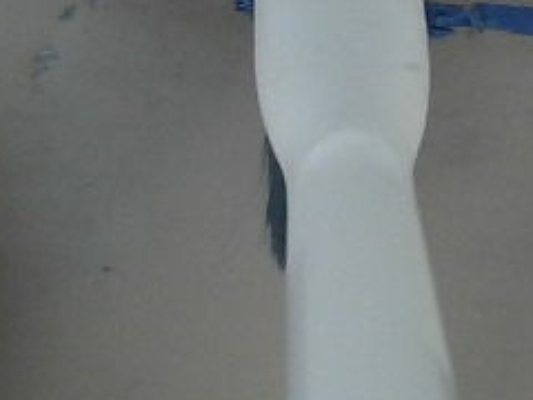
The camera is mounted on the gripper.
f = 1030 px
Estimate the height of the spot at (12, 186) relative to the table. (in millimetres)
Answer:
approx. 0mm
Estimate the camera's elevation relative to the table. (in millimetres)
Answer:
approx. 348mm
